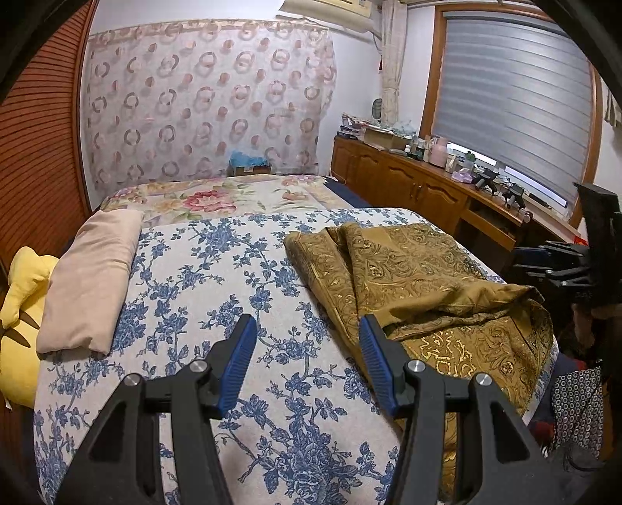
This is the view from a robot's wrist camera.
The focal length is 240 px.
Checking the bed located at 217,279 against the point at 388,318, the farther from the camera turns out to be the bed located at 217,279.
Comparing the point at 260,382 with the point at 163,147, the nearer to the camera is the point at 260,382.
Measured point to point, the bed located at 217,279 and the point at 337,193 are 121.5 centimeters apart.
The point at 147,221 lies at roughly 86.6 centimeters from the camera.
Out of the point at 337,193 and the point at 230,433, the one further from the camera is the point at 337,193.
